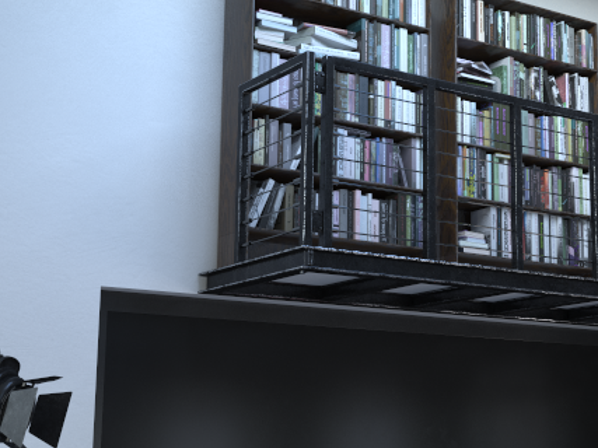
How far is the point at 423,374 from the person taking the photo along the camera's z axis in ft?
21.4

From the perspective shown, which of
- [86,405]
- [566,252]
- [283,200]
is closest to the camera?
[86,405]

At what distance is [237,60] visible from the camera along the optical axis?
5.94 m

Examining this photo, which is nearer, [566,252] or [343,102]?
[343,102]

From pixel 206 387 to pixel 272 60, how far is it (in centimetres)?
156

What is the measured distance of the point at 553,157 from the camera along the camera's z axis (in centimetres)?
670

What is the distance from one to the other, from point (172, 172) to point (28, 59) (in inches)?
31.8

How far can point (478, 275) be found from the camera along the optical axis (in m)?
5.50

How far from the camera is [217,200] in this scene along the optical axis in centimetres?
594

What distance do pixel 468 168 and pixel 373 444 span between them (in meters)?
1.50

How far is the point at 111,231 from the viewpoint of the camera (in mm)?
5655

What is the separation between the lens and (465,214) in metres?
6.67

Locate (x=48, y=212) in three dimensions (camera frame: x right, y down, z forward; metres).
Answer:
(-1.07, -0.05, 5.53)

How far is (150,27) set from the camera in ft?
19.4

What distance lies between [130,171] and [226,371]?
1048 mm

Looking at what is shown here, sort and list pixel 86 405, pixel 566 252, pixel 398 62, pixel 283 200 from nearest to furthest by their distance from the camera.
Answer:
pixel 86 405, pixel 283 200, pixel 398 62, pixel 566 252

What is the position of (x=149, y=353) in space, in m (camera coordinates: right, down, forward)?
(-0.68, 0.59, 5.78)

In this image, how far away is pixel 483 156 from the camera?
21.2 ft

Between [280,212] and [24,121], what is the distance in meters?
1.21

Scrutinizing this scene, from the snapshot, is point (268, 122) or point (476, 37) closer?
point (268, 122)

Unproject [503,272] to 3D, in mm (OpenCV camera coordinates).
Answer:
(925, 220, 5567)

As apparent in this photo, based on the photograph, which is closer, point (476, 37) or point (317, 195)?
point (317, 195)

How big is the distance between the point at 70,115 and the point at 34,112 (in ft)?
0.53
